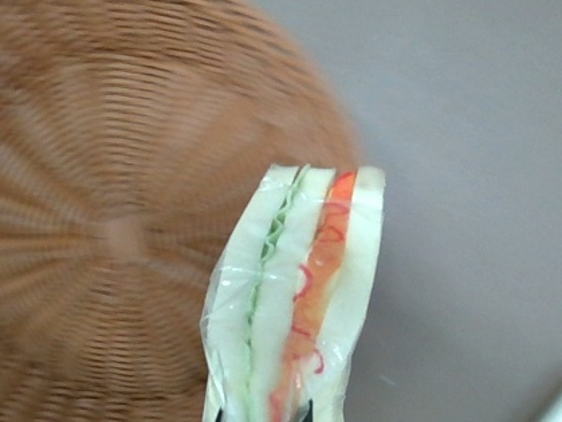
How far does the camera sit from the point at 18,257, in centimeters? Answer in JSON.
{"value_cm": 33.3}

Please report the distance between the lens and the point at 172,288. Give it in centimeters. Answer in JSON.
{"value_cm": 32.6}

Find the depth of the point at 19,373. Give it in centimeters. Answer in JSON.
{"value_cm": 32.9}

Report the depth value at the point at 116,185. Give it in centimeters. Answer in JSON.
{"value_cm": 32.4}

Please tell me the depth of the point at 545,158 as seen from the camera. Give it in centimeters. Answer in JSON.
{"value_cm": 31.4}

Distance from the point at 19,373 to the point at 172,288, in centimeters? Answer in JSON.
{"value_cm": 11.2}

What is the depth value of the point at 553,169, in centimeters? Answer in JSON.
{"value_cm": 31.4}

